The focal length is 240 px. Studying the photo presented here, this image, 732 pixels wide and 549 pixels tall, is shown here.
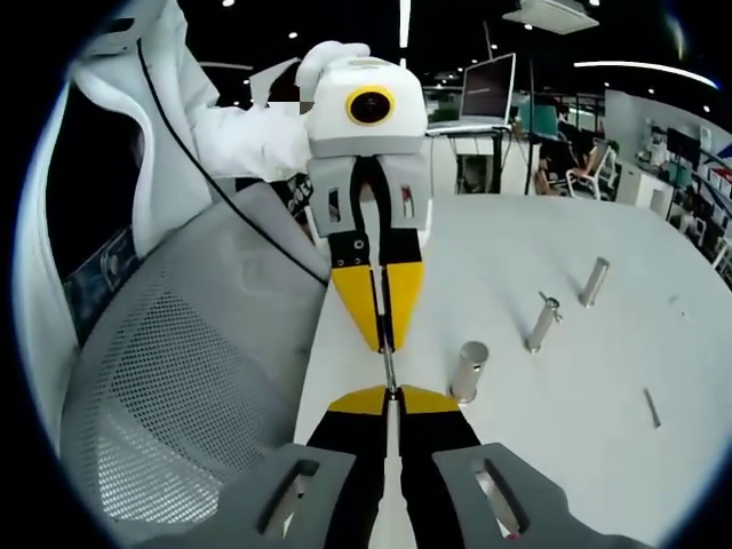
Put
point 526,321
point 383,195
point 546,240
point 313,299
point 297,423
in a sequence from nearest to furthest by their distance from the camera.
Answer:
point 383,195 < point 297,423 < point 526,321 < point 313,299 < point 546,240

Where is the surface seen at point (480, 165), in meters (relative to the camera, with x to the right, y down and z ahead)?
(1.007, -1.153, 2.098)

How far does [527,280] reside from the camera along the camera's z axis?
11.03 inches

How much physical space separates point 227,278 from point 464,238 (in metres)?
0.348

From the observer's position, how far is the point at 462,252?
0.350m

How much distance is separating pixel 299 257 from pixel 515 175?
210.4 cm

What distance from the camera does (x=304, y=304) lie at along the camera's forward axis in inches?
11.80

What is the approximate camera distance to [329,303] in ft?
0.963

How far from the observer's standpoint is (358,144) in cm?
13.6

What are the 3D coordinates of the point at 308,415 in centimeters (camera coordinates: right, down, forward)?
(-6.2, 11.7, 18.0)

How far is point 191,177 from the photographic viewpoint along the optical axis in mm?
179

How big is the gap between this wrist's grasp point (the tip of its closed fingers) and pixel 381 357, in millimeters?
99

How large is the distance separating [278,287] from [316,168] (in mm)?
175

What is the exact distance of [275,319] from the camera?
264mm

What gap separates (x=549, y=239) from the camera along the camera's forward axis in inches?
13.94

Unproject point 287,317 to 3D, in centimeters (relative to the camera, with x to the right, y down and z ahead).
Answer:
(-11.2, 4.5, 27.7)

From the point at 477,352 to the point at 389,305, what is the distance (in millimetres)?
70

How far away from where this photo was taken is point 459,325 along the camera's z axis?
0.242 m

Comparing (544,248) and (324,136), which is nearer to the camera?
(324,136)

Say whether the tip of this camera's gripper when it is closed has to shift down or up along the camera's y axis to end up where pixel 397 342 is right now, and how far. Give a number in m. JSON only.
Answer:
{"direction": "up", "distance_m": 0.030}

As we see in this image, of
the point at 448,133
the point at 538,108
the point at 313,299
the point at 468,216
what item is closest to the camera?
the point at 313,299

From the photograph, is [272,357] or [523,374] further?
[272,357]

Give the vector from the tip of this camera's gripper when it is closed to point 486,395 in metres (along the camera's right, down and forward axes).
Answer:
(0.086, 0.036, 0.050)

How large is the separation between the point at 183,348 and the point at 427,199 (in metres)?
0.235

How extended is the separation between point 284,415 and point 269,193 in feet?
0.878

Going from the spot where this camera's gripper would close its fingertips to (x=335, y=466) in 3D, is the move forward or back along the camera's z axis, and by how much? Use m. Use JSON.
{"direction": "back", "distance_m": 0.077}

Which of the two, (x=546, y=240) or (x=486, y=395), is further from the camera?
(x=546, y=240)
